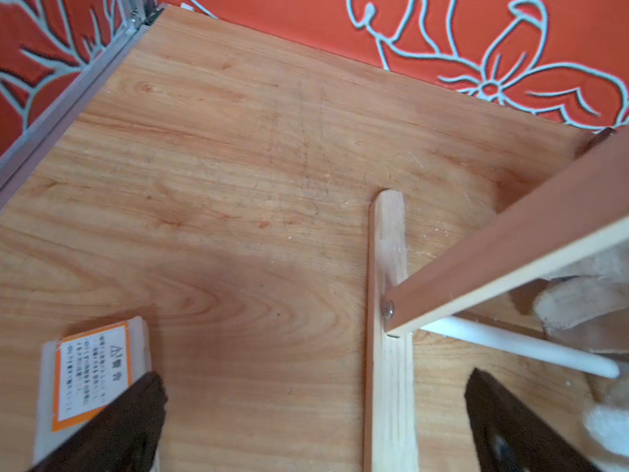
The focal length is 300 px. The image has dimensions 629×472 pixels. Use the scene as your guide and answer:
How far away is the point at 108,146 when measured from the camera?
0.33 m

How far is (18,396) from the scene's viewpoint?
0.21 meters

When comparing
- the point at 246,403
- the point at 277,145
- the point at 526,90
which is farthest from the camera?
the point at 526,90

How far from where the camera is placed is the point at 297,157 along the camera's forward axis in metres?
0.34

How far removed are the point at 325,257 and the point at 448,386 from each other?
13.8 centimetres

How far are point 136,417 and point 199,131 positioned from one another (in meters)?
0.32

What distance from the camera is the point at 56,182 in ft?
1.00

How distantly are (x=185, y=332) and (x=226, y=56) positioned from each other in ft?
1.22

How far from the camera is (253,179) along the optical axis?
1.050 feet

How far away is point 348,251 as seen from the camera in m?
0.29

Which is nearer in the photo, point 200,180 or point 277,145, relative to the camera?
point 200,180

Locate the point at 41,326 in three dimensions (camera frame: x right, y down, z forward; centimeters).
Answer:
(-20.6, 6.3, 23.3)

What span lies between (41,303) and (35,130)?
0.580 ft

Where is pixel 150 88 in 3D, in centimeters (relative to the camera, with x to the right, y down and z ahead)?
(-21.4, -18.0, 38.2)

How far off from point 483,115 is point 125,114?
481 millimetres

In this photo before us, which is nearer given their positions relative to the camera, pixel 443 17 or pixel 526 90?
pixel 443 17

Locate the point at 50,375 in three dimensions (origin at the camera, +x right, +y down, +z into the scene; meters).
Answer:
(-0.172, 0.084, 0.203)

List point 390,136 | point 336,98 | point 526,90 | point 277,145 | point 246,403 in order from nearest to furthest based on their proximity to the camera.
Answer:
point 246,403
point 277,145
point 390,136
point 336,98
point 526,90

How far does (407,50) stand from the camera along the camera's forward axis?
435 mm

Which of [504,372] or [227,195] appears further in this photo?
[227,195]

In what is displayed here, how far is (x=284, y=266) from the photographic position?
27.9 cm

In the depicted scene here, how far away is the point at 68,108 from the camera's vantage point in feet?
1.07
